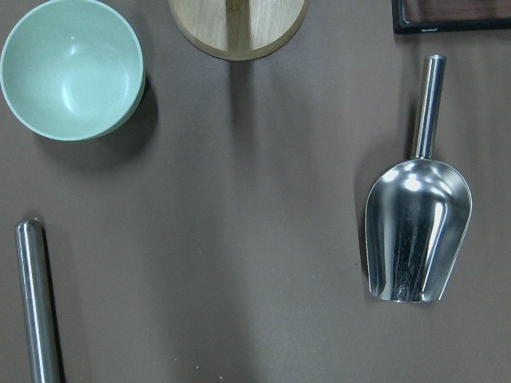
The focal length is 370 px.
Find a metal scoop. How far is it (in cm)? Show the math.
Pixel: (417, 231)
Opposite edges: (388, 170), (471, 197)
Size in pixels = √((471 - 388)² + (197 - 170)²) = 87 px
Real size ≈ 7.9 cm
Distance from the camera = focal length · real size / size in pixels = 370 · 7.9 / 87 = 33.6 cm
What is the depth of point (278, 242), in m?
0.383
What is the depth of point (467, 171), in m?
0.379
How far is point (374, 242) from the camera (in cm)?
35.9
